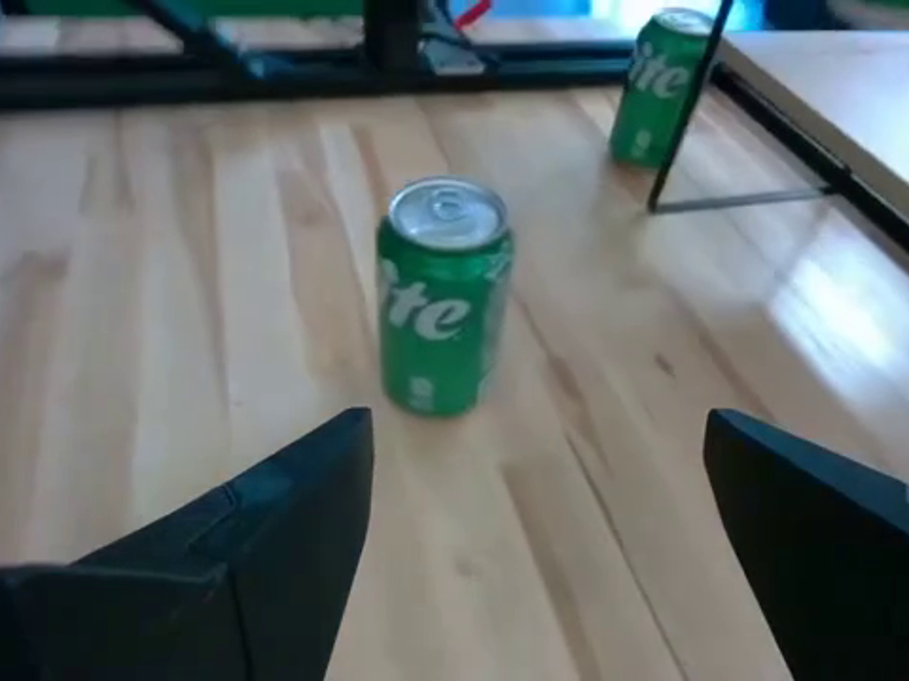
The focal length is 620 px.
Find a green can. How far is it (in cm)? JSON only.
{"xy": [445, 243], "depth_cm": 26.1}
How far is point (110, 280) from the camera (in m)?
0.385
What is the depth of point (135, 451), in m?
0.309
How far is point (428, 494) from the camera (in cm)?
31.3
